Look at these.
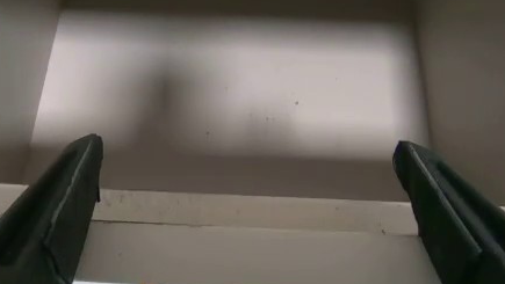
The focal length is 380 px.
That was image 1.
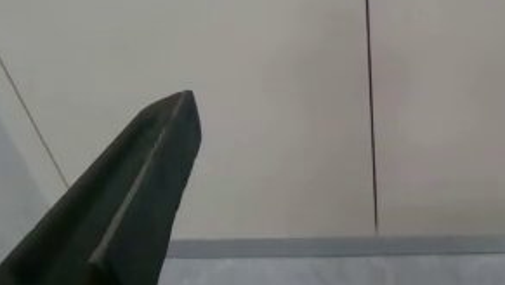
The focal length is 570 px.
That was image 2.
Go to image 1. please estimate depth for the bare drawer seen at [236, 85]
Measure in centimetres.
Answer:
36.2
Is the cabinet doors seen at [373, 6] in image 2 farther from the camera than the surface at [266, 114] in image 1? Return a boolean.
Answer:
true
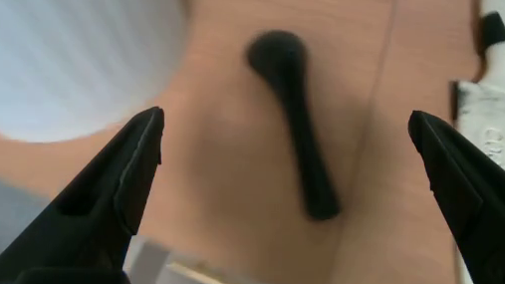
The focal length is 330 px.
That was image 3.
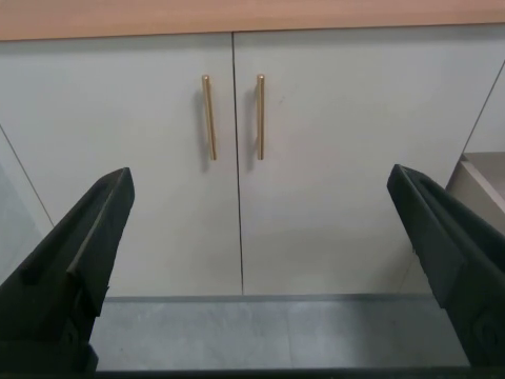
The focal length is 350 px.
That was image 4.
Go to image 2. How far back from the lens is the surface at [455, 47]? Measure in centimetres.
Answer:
54.9
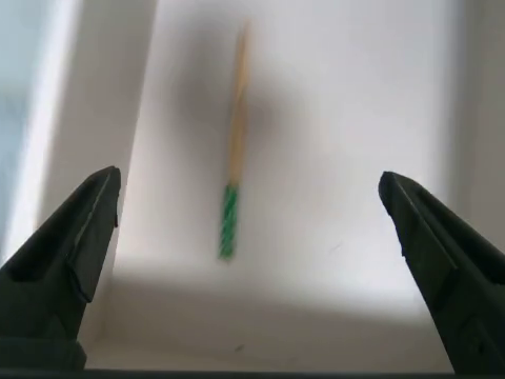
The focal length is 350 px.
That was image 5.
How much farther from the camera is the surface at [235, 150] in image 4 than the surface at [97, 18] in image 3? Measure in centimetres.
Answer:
41.5
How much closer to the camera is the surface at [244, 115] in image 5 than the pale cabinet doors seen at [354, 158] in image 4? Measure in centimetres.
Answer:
25.0
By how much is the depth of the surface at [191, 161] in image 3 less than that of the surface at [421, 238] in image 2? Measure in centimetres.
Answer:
54.1
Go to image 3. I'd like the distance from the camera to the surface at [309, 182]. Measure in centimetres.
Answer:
19.9
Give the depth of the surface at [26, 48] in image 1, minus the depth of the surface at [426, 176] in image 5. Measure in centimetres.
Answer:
-4.9
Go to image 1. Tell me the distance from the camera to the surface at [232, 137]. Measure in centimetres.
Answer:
34.3
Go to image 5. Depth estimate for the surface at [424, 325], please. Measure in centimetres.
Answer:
34.6
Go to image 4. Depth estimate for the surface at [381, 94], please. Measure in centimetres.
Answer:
53.0
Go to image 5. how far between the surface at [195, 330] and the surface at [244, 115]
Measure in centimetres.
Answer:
22.5
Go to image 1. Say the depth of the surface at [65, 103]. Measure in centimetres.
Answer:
33.4
